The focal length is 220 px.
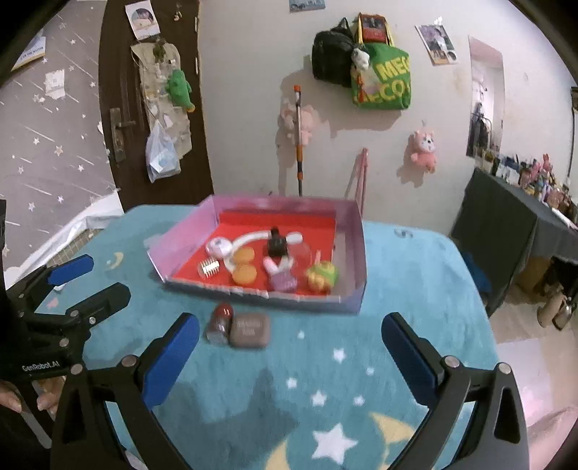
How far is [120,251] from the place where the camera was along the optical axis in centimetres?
42.4

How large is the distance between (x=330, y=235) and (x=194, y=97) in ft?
4.42

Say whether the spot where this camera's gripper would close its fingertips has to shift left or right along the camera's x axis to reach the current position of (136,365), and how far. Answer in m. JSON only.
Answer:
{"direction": "left", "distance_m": 0.058}

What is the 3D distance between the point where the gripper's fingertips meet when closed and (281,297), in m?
0.13

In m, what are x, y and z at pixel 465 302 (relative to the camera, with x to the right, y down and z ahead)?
(0.281, 0.083, 0.265)

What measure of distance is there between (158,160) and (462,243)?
1.85m

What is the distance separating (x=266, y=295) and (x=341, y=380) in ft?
0.44

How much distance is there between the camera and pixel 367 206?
1373 mm

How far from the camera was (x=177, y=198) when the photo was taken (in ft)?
3.92

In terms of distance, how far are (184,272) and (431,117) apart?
1.41 meters

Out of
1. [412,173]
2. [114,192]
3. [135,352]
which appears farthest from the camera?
[412,173]

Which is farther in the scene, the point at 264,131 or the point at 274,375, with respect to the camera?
the point at 264,131

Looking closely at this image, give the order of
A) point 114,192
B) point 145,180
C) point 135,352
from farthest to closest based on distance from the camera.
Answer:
point 145,180 → point 114,192 → point 135,352

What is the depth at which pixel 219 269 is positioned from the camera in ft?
1.18

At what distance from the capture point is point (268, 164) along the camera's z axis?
1365 millimetres

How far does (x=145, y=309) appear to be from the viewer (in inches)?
11.36

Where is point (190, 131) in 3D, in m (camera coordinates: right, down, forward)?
(-0.623, -0.753, 1.157)

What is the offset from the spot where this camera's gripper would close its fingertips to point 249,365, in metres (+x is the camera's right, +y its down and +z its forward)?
(-0.046, 0.094, 0.097)

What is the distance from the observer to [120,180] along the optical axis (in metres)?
0.75

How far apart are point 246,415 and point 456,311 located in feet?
1.03

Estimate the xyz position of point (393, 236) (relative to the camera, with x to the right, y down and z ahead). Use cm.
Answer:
(21.5, -3.0, 42.3)

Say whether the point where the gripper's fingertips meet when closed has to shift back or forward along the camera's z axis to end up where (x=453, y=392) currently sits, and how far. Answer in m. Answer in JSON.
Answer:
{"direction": "back", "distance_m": 0.084}

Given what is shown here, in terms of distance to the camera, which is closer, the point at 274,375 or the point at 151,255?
the point at 274,375

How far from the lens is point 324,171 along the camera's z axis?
1305mm

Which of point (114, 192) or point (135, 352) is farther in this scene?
point (114, 192)

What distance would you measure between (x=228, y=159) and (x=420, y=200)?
4.356 feet

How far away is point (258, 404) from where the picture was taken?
18.7 centimetres
